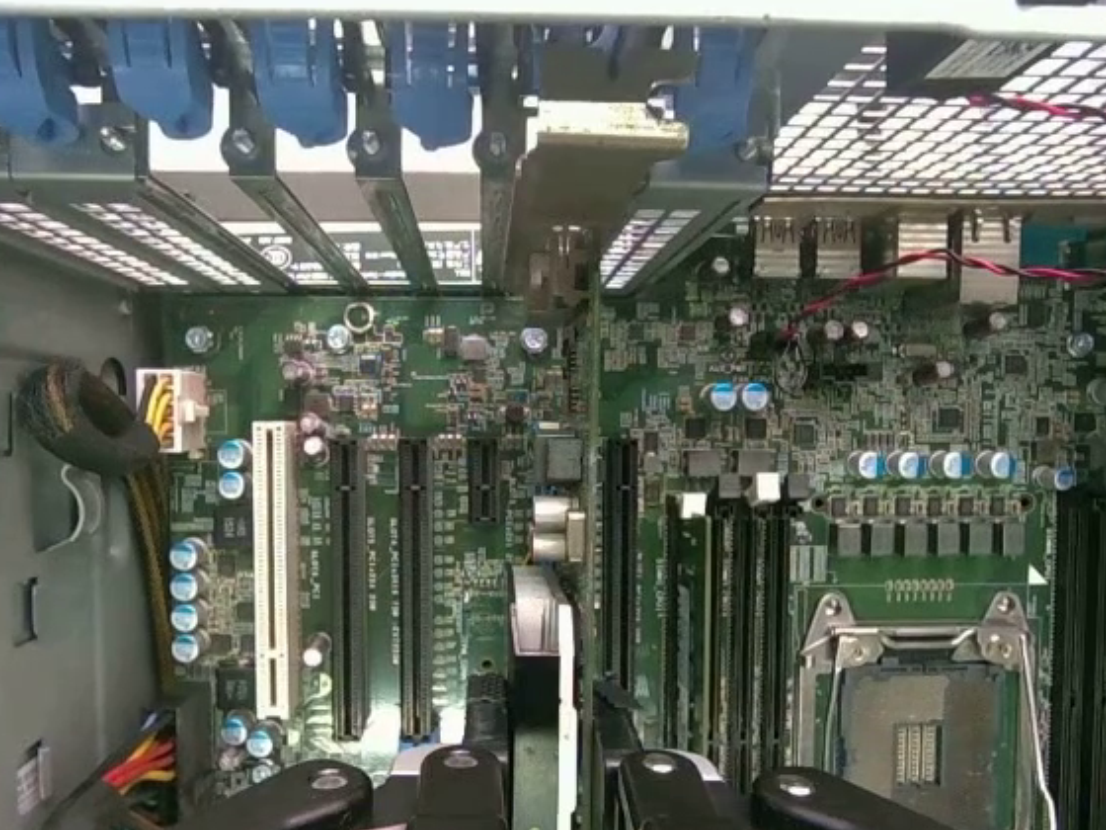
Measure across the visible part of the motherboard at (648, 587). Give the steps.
Real span ≈ 27.3 cm
Endpoints: (176, 604), (1057, 573)
Span in the image = √((1057 - 176)² + (604 - 573)²) = 882 px
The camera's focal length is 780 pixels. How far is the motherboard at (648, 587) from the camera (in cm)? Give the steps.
Depth = focal length · real span / span in the image = 780 · 27.3 / 882 = 24.1 cm
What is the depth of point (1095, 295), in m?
0.24
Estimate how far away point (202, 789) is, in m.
0.22
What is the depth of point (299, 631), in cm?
23.3
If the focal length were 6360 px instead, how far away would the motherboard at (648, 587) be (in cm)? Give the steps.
Depth = focal length · real span / span in the image = 6360 · 27.3 / 882 = 196.9 cm
